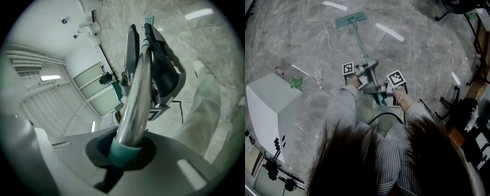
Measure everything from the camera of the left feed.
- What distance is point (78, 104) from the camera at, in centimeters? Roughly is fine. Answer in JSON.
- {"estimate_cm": 303}
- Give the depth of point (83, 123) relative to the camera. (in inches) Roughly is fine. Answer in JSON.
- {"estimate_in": 99}
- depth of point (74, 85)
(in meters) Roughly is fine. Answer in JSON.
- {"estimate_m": 3.14}
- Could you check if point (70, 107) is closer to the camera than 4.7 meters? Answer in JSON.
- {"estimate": true}
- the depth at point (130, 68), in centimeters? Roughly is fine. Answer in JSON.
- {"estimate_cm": 11}
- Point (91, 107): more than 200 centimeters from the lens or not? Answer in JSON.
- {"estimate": true}
